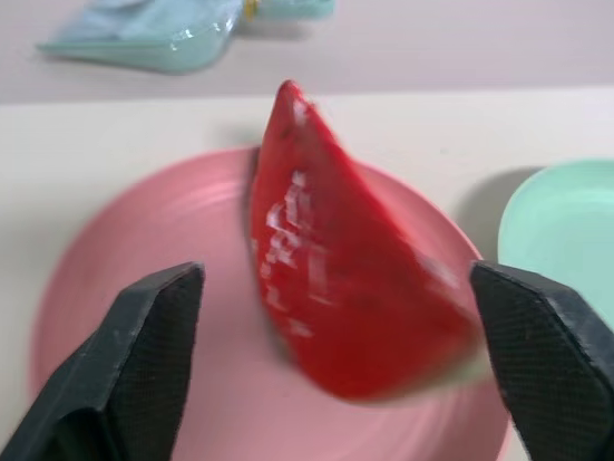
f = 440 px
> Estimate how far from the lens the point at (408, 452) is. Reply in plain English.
In camera coordinates, the point at (408, 452) has a depth of 17.3 centimetres.
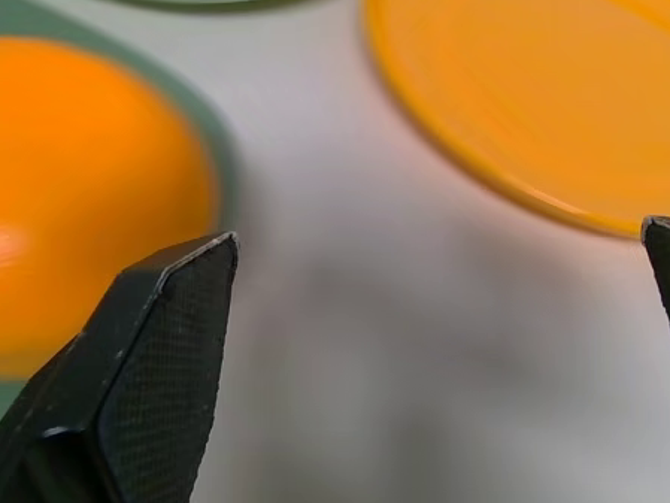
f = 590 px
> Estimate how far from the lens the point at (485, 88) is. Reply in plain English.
In camera coordinates, the point at (485, 88) has a depth of 22.5 centimetres.
